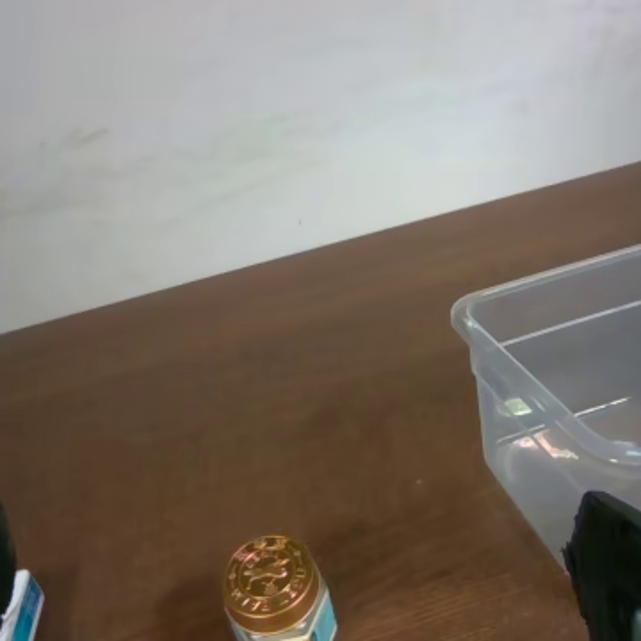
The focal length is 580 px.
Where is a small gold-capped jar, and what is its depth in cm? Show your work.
Location: (280, 590)
Edges: (223, 587), (326, 587)
Apparent size = 326 - 223 = 103 px
Real size: about 4.1 cm
Depth = focal length * real size / apparent size = 580 * 4.1 / 103 = 23.1 cm
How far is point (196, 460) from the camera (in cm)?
37.4
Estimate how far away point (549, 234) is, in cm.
56.3
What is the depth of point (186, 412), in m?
0.42
